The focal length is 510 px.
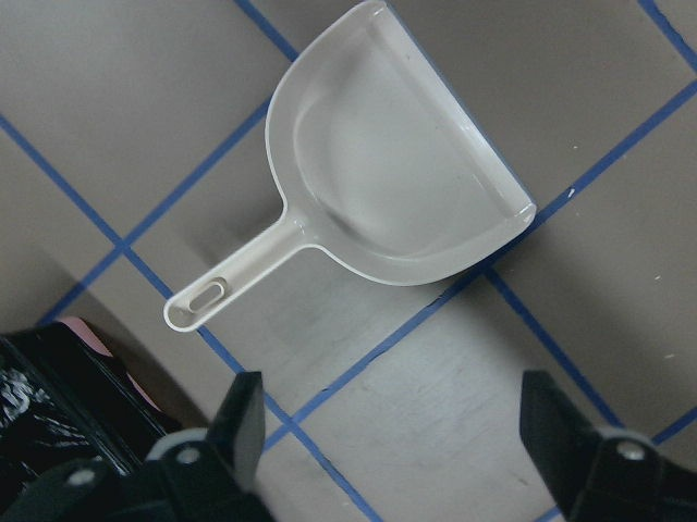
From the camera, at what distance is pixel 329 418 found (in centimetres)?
49.3

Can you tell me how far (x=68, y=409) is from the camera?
0.396m

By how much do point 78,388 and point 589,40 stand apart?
512 mm

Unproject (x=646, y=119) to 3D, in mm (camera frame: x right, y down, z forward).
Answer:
(246, -120, 431)

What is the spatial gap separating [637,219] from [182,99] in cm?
41.6

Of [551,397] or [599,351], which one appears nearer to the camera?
[551,397]

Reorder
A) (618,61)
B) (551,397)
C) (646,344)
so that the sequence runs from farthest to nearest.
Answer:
(646,344), (618,61), (551,397)

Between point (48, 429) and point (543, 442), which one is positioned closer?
point (543, 442)

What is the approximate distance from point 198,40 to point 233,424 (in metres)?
0.418

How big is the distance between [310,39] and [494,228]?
0.754 feet

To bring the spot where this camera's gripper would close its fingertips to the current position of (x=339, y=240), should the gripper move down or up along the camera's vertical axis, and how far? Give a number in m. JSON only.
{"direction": "up", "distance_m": 0.056}

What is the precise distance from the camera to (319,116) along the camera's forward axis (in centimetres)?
44.4

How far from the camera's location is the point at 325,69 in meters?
0.431

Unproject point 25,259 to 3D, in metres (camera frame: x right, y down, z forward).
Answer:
(-0.318, 0.000, 0.486)

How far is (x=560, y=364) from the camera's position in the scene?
47.0 cm

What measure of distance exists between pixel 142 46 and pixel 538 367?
461 millimetres

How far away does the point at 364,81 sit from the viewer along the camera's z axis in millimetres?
437

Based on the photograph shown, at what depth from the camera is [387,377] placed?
18.99 inches

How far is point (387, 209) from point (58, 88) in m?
0.317

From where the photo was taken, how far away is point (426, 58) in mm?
434

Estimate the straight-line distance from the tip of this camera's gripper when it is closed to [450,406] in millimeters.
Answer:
347

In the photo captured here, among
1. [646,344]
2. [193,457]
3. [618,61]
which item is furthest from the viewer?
[646,344]

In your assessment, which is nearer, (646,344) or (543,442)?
(543,442)

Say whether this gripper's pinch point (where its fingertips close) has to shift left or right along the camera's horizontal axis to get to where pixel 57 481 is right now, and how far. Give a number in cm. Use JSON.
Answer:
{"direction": "left", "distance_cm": 6.6}

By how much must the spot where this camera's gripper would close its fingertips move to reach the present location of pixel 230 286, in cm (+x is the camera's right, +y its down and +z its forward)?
(-10.9, -1.8, 23.2)

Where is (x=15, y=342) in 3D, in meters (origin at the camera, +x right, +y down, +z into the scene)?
(-0.269, 0.065, 0.399)

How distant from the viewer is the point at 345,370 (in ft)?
1.587
